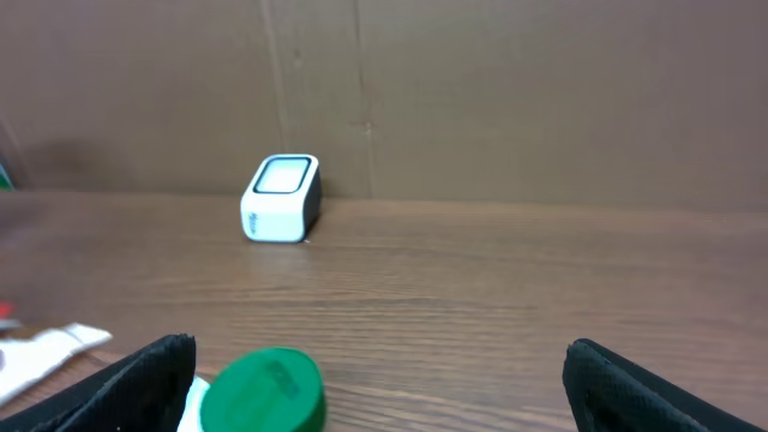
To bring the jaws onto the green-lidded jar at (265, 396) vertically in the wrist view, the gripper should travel 10.5 cm down.
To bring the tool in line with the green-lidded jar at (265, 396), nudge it left.
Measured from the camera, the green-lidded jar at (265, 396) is 20.9 cm away.
